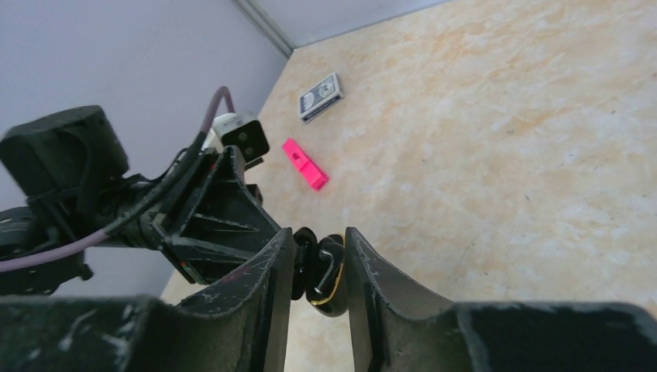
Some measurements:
Please tell me whether pixel <555, 84> or pixel <316, 173> is farther from the camera.
A: pixel <316, 173>
B: pixel <555, 84>
A
How far into the scene is pixel <221, 142>, counting from the camera?
A: 30.7 centimetres
B: 18.5 centimetres
C: 50.9 centimetres
A
What's the camera's distance to pixel <587, 197>?
A: 29.3 centimetres
B: 18.7 centimetres
C: 12.0 centimetres
A
How much is the distance from pixel <587, 197> to pixel <347, 180>?
A: 28.1 centimetres
B: 58.9 centimetres
A
